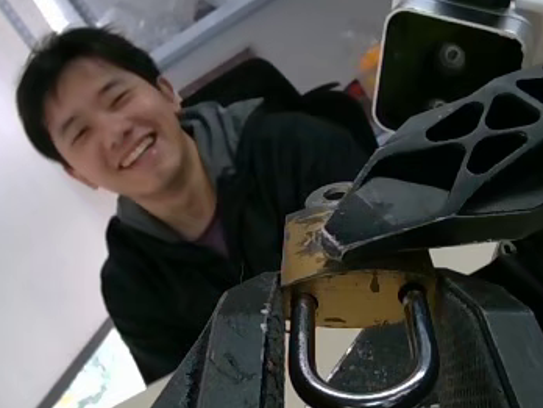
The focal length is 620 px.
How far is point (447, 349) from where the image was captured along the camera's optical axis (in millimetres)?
87

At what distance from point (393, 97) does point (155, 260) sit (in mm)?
761

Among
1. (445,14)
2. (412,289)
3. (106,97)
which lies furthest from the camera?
(106,97)

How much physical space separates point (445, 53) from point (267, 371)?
0.426 feet

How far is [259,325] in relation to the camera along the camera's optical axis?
78 mm

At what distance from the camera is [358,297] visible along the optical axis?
98 mm

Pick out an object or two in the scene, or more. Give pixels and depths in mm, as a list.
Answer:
- brass padlock (350, 294): 98 mm

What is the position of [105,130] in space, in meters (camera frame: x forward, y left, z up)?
(0.834, 0.220, 0.096)

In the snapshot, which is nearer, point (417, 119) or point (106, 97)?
point (417, 119)

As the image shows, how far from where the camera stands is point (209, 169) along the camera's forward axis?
0.899 metres

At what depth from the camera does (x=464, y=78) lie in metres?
0.174

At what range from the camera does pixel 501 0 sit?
0.173 metres

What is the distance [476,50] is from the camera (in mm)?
171

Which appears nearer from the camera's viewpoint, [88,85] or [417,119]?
[417,119]

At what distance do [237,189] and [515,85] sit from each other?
0.781 meters

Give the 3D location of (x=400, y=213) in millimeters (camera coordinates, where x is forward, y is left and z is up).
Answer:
(99, -21, -2)

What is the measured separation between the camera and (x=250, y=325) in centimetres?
7.8

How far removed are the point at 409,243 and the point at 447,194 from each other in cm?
1.0
